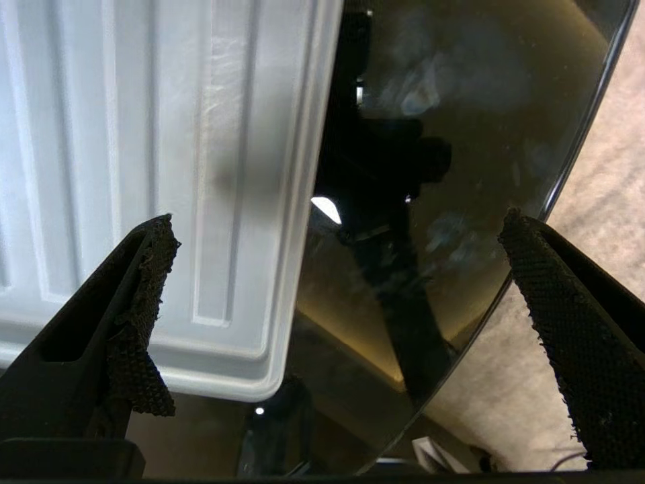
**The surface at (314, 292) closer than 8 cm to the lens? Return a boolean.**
false

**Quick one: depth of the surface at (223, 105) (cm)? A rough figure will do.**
15

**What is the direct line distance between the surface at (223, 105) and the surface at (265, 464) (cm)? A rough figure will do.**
19

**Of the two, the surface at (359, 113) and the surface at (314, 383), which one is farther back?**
surface at (314, 383)

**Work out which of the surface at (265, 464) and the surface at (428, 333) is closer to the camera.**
surface at (428, 333)

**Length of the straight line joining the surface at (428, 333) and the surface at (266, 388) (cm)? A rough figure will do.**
8

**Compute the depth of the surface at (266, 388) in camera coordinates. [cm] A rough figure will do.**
20

